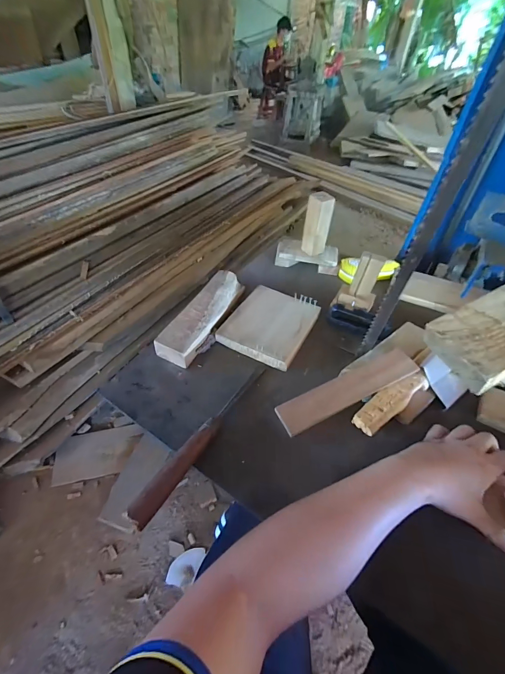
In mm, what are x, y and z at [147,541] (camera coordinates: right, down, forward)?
(-325, 618, 931)

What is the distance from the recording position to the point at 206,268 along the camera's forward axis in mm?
1574

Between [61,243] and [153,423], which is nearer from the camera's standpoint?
[153,423]

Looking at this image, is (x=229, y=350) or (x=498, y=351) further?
(x=229, y=350)

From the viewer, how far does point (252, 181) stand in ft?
5.756

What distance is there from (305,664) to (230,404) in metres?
0.367

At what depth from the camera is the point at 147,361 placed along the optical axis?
0.522 meters

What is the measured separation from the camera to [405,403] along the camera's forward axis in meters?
0.482

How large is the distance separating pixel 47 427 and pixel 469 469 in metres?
1.193

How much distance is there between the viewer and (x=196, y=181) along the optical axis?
4.821 ft

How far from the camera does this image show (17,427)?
0.996 metres

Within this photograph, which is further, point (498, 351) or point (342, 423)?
point (342, 423)

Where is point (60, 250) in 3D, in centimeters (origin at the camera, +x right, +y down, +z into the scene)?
(-74.0, -33.1, 110.6)

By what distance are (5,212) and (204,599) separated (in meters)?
1.222

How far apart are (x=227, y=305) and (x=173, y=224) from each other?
0.988 m

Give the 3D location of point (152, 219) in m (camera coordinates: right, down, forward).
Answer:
(-0.458, -0.531, 1.328)

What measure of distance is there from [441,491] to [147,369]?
1.426ft

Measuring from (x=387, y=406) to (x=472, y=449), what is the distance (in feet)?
0.343

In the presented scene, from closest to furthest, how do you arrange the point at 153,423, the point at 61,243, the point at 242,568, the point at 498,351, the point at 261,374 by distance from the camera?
the point at 498,351, the point at 242,568, the point at 153,423, the point at 261,374, the point at 61,243

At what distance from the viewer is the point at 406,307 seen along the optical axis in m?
0.642

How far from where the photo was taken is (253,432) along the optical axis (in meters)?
0.462

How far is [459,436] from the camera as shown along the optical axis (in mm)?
436

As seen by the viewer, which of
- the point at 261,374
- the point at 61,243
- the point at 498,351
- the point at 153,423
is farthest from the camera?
the point at 61,243
